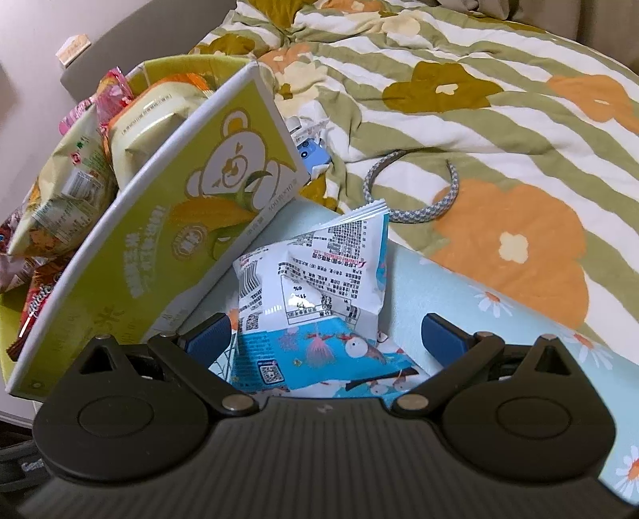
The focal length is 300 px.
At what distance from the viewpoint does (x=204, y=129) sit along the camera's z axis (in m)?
0.149

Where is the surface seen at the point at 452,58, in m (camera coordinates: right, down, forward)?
(0.323, -0.473, 0.586)

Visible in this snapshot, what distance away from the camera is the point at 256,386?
0.137 m

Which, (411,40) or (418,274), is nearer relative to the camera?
(418,274)

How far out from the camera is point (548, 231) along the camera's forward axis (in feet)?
1.116

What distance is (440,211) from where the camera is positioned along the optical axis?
40.4 cm

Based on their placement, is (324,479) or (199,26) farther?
(199,26)

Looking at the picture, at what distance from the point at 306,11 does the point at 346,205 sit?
0.813 meters

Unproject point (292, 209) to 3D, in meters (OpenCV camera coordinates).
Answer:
(-0.026, -0.032, 0.250)

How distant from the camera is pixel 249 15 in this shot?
0.870m

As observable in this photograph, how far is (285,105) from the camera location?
0.643m

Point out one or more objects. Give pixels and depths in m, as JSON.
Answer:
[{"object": "headband", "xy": [415, 192], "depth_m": 0.442}, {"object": "floral blanket", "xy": [479, 104], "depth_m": 0.472}, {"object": "table", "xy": [532, 327], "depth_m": 0.153}, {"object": "blue snack bag", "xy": [316, 296], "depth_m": 0.135}, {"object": "green box", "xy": [180, 224], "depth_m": 0.171}]

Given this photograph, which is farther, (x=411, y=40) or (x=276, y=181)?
(x=411, y=40)

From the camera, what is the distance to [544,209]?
1.172ft

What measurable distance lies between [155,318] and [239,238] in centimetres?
9.2

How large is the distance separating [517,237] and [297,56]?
0.773 m

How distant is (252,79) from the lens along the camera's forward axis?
158 mm

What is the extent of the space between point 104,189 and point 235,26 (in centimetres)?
111.6
